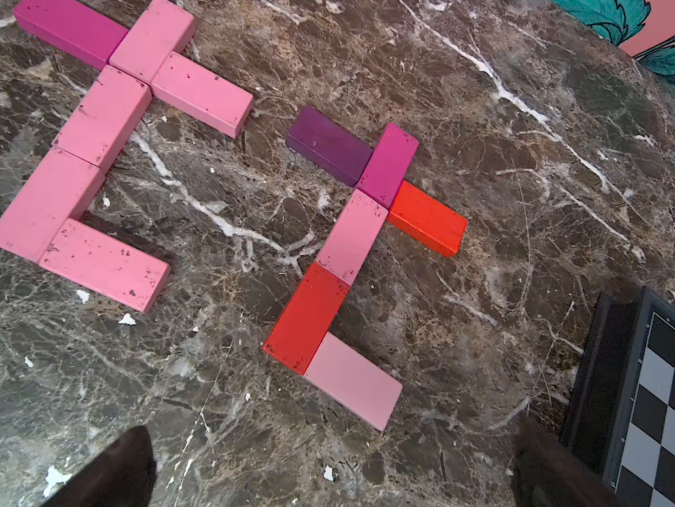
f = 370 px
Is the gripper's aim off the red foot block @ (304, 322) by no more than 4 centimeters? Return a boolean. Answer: false
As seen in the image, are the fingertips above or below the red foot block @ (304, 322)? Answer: In the image, the fingertips are below the red foot block @ (304, 322).
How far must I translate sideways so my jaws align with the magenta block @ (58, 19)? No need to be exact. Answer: 18 centimeters to the left, roughly.
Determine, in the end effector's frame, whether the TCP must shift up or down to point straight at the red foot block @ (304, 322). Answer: It's down in the gripper's frame.
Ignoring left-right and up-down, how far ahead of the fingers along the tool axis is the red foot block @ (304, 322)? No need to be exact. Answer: Still 12 centimeters.
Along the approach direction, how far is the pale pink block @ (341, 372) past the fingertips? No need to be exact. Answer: About 11 centimeters.
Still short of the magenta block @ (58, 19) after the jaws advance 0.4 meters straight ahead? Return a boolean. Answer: false
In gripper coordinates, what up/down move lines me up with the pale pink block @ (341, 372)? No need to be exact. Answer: It's 9 centimeters down.
